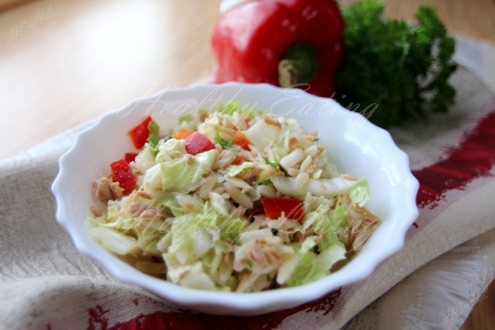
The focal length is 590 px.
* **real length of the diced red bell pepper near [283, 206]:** 2.0 cm
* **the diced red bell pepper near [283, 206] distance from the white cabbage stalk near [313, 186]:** 2.2 cm
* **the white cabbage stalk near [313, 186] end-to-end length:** 4.2 cm
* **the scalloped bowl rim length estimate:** 14.8 cm
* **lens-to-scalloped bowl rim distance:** 23.2 cm
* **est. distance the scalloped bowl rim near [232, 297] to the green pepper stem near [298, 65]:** 23.6 cm
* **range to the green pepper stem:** 42.7 cm
